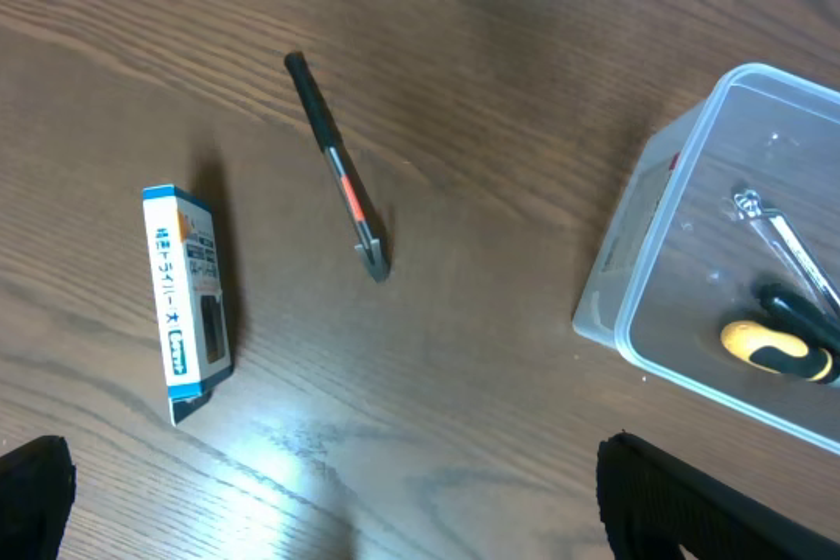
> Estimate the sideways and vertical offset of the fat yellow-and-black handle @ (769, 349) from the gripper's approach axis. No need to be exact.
right: 29cm; down: 12cm
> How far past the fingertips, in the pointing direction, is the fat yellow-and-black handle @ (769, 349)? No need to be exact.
21cm
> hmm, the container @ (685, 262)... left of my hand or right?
right
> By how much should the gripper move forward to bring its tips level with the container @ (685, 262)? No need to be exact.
27cm
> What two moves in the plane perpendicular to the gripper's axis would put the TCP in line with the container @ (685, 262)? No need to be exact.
right: 25cm; down: 8cm
